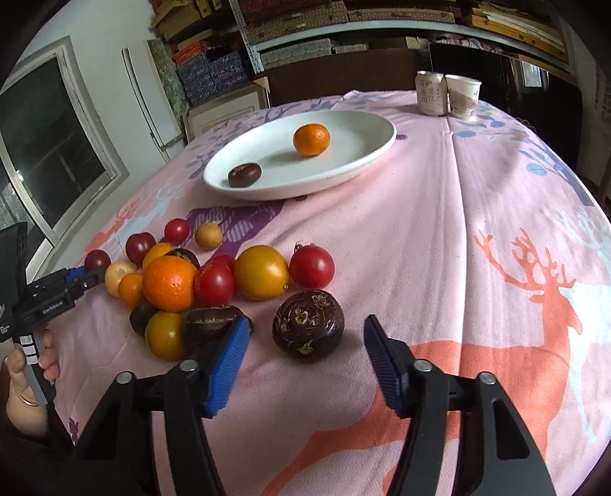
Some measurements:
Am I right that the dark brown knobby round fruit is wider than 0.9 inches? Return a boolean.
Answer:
True
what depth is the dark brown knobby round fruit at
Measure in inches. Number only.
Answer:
4.7
